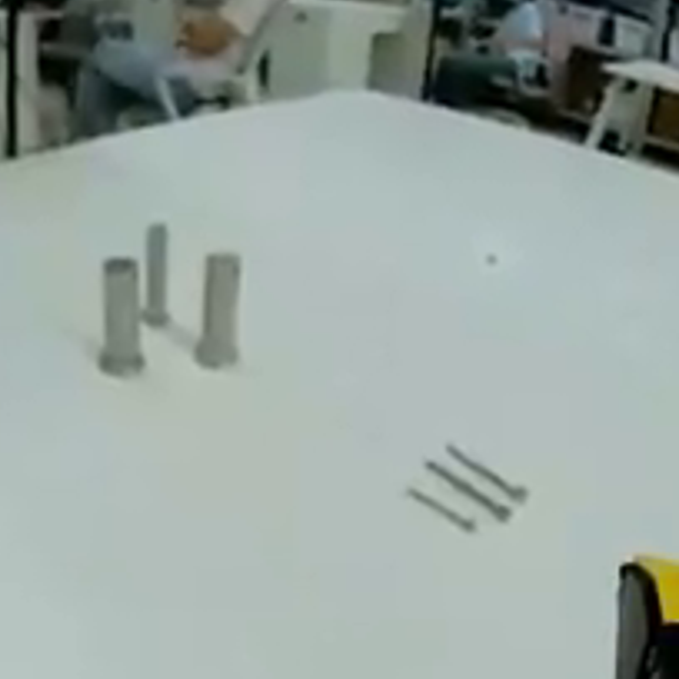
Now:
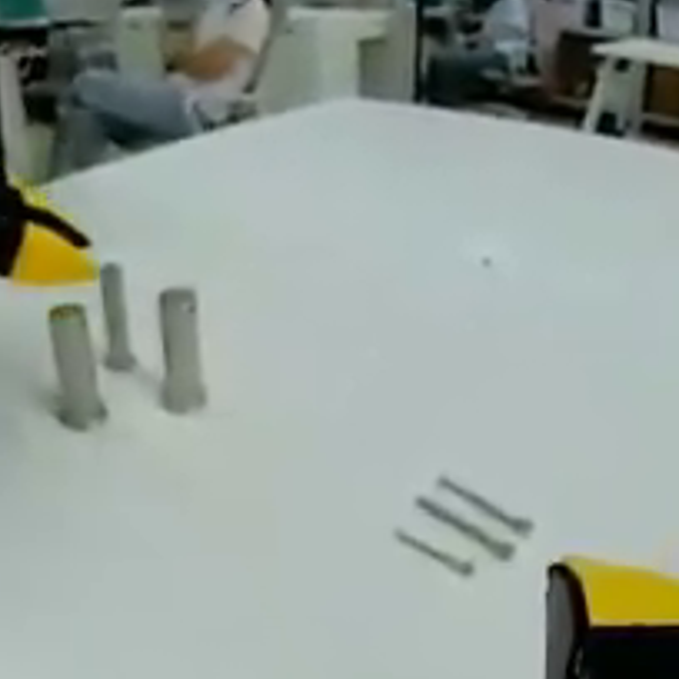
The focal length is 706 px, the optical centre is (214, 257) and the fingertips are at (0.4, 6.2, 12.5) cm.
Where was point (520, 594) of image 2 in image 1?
[517, 552]
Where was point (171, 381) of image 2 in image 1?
[207, 338]
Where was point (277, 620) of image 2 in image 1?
[303, 557]
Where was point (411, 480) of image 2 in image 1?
[421, 445]
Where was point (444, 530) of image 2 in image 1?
[450, 491]
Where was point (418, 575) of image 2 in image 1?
[427, 531]
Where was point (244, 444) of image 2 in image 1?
[269, 401]
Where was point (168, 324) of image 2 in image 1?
[210, 285]
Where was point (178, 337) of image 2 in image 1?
[218, 298]
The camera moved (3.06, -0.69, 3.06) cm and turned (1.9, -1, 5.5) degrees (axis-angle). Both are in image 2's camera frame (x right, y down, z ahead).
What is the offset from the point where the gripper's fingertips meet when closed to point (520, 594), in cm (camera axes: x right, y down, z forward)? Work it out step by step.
In image 1: (517, 552)
Lens distortion: significant, but it mostly cancels in the depth
Corrected for the turn = (517, 552) rotated by (-1.9, 1, -5.5) degrees = (565, 550)
Parallax in x = 565 - 520 = 45 px
Pixels from centre = 565 - 214 = 351 px
Depth = (focal length * move right - pixels from centre * move ahead) / parallax = (706 * 3.06 - 351 * 3.06) / 45 = (2160.36 - 1074.06) / 45 = 1086.3 / 45 = 24.1 cm
Right of the camera ≈ 12.2 cm
Down from the camera ≈ 13.5 cm
From the fingertips = (right, down, depth) - fingertips = (12.2, 13.5, 24.1) - (0.4, 6.2, 12.5) = (11.8, 7.3, 11.6) cm
Would the fingertips close on that exact spot? no
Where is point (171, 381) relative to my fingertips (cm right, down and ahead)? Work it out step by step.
In image 1: (207, 338)
Lens distortion: small
Corrected for the turn = (207, 338) rotated by (-1.9, 1, -5.5) degrees = (228, 361)
Parallax in x = 228 - 171 = 57 px
Pixels from centre = 228 - 214 = 14 px
Depth = (focal length * move right - pixels from centre * move ahead) / parallax = (706 * 3.06 - 14 * 3.06) / 57 = (2160.36 - 42.84) / 57 = 2117.52 / 57 = 37.1 cm
Right of the camera = (x - centre x) * depth / focal length = (171 - 214) * 37.1 / 706 = -2.3 cm
Down from the camera = (y - centre y) * depth / focal length = (381 - 257) * 37.1 / 706 = 6.5 cm
From the fingertips = (right, down, depth) - fingertips = (-2.3, 6.5, 37.1) - (0.4, 6.2, 12.5) = (-2.7, 0.3, 24.6) cm
Would the fingertips close on that exact spot? no
